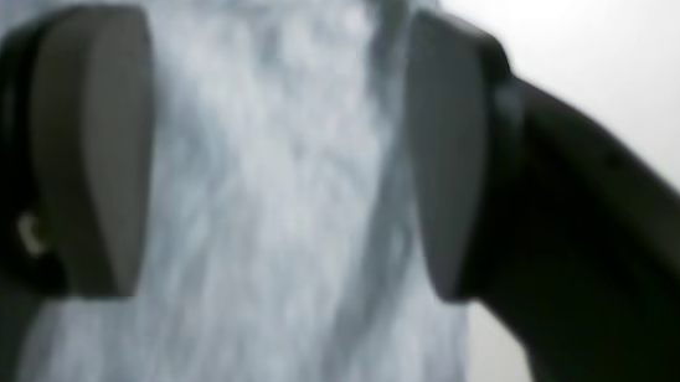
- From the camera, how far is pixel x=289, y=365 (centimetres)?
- 18.8 cm
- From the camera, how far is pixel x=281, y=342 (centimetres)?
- 18.7 cm
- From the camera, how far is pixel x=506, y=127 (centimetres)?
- 8.6 cm
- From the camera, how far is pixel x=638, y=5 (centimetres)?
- 21.1 cm
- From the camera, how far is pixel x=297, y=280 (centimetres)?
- 18.5 cm
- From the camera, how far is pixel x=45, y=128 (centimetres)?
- 7.9 cm
